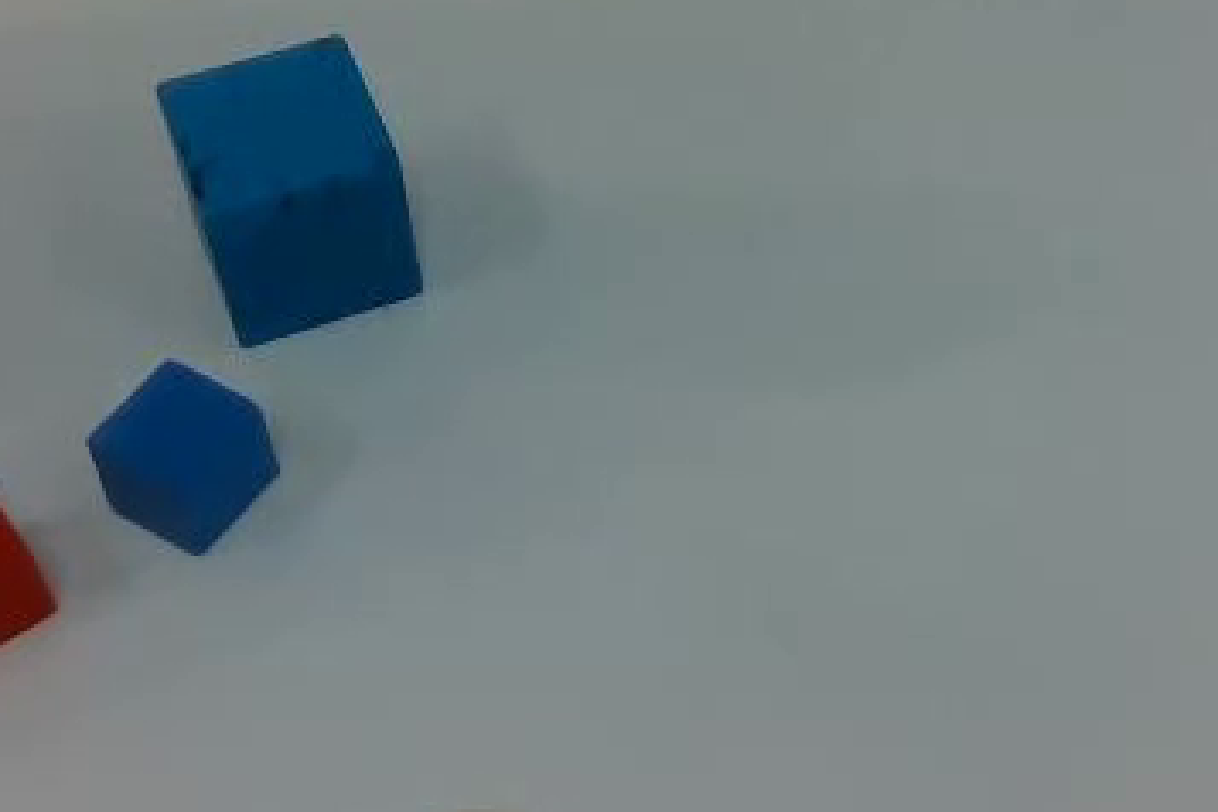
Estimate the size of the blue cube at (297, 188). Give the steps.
Physical span ≈ 6.6 cm
Opposite edges: (257, 60), (337, 314)
Span in the image = √((337 − 257)² + (314 − 60)²) = 266 px
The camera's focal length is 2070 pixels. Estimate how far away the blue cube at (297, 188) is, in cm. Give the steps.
Distance = focal length × physical span / span in the image = 2070 × 6.6 / 266 = 51.4 cm
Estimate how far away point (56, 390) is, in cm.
51.7
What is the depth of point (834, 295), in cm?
52.7
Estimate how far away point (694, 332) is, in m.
0.520
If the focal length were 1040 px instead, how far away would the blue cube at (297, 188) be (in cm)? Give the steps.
Distance = focal length × physical span / span in the image = 1040 × 6.6 / 266 = 25.8 cm
